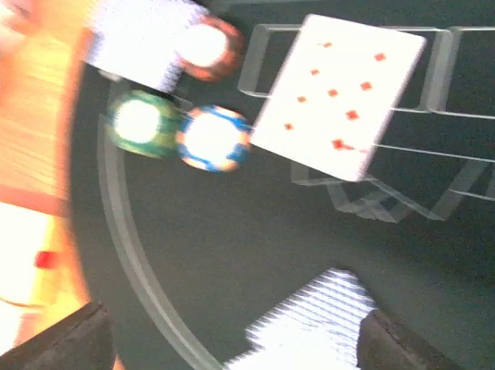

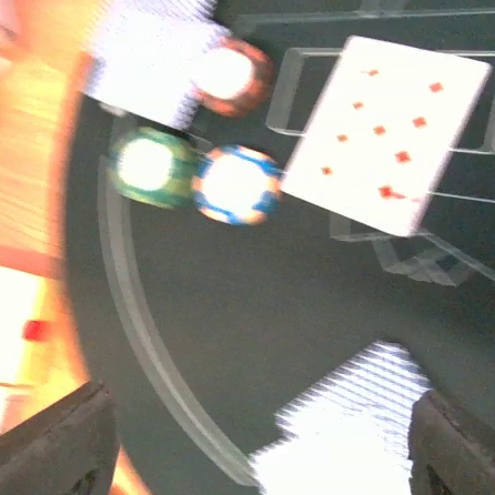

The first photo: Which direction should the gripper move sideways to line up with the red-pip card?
right

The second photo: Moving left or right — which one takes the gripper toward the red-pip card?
right

